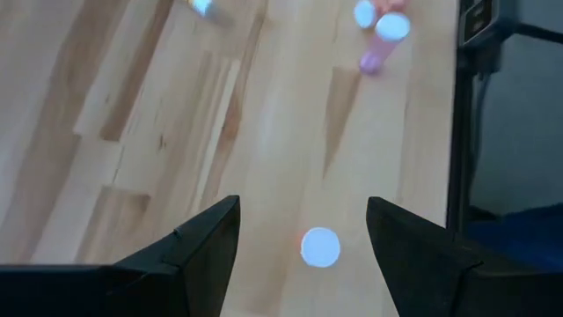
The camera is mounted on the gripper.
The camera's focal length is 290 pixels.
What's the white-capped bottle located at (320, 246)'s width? 1.1 inches
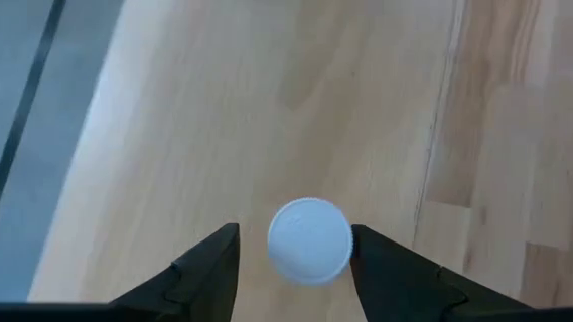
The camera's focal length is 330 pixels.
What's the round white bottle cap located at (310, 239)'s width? 1.0 inches
